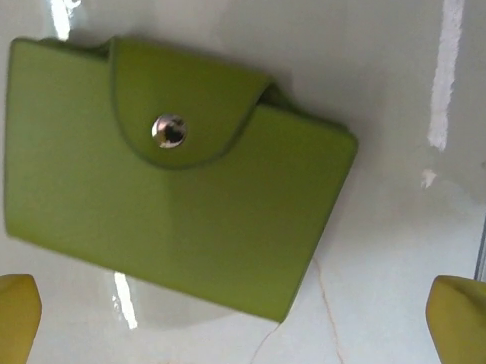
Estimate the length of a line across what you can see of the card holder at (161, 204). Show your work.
Physical size ≈ 10.6 cm
Edges: (6, 113), (328, 216)
Apparent size = sqrt((328 - 6)^2 + (216 - 113)^2) = 338 px
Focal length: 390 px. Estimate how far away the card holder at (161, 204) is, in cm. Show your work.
Depth = focal length * physical size / apparent size = 390 * 10.6 / 338 = 12.2 cm
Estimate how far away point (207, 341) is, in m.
0.169
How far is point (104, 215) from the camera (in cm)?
13.0
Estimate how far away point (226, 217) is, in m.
0.124
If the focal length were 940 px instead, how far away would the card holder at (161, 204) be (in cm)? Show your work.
Depth = focal length * physical size / apparent size = 940 * 10.6 / 338 = 29.5 cm
